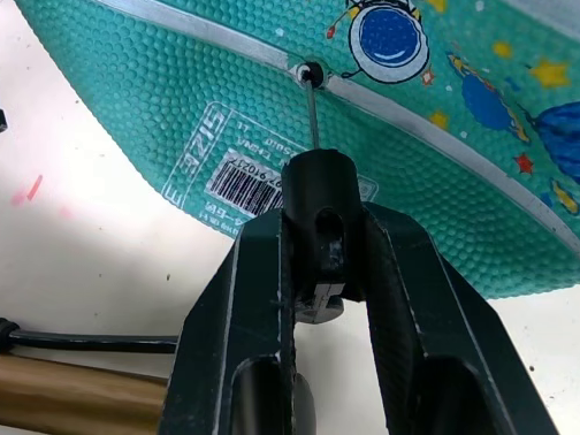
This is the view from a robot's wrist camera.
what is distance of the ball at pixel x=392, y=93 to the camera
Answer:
11.5 cm
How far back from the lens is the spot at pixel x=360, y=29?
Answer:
10.9 cm
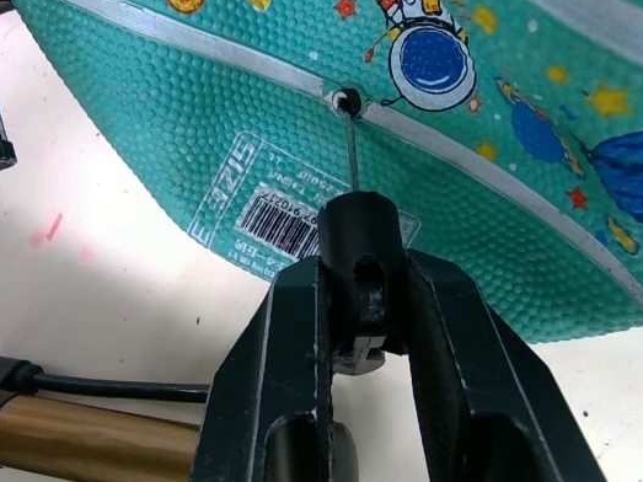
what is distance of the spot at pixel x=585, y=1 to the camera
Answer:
6.3 cm
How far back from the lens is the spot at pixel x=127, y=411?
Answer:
22.1 cm
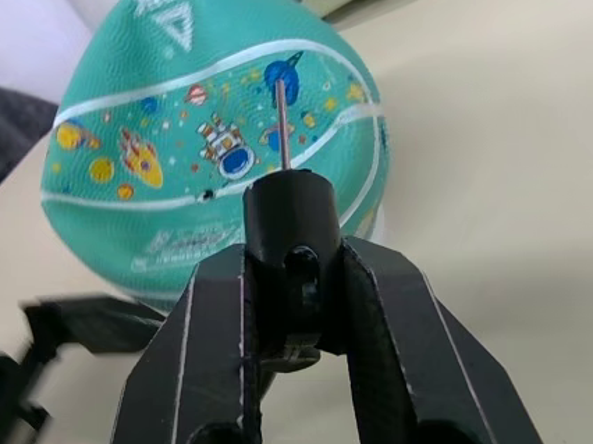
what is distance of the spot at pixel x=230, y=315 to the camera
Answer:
7.2 cm
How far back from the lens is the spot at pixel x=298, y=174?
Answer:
9.8 cm
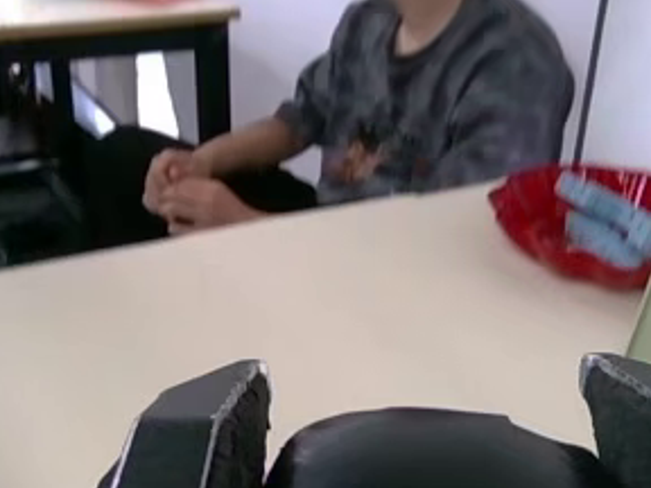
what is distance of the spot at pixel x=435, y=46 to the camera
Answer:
123.4 cm
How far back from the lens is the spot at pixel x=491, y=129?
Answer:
111.1 cm
